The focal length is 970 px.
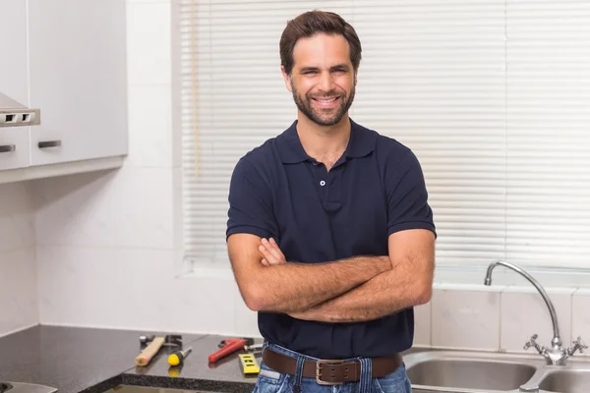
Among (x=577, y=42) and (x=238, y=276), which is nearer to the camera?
(x=238, y=276)

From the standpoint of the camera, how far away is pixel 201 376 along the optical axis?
2.75 m

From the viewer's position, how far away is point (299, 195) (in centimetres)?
224

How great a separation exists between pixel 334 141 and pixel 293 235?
0.24 meters

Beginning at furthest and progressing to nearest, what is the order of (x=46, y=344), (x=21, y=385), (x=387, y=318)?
1. (x=46, y=344)
2. (x=21, y=385)
3. (x=387, y=318)

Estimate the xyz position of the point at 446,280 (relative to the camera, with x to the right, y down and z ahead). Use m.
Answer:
(0.49, 0.27, 3.15)

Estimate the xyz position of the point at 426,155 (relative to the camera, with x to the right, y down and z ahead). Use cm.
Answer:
(42, -13, 311)

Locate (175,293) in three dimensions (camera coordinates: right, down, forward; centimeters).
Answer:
(-41, 33, 332)

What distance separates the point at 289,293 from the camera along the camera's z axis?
215 centimetres

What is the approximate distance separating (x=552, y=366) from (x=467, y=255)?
0.45 meters

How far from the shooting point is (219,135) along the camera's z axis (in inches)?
131

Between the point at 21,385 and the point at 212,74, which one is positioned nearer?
the point at 21,385

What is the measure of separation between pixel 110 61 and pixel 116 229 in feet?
1.90

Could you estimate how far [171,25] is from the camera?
3.27 meters

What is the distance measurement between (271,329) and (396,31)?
4.19ft

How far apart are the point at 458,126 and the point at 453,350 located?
71 cm

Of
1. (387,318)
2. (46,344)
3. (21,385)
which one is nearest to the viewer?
(387,318)

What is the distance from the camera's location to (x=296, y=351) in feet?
7.23

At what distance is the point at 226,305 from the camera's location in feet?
10.7

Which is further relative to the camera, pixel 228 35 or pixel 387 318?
pixel 228 35

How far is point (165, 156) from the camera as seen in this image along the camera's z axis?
130 inches

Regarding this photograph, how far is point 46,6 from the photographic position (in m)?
2.83

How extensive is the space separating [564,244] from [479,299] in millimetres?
318
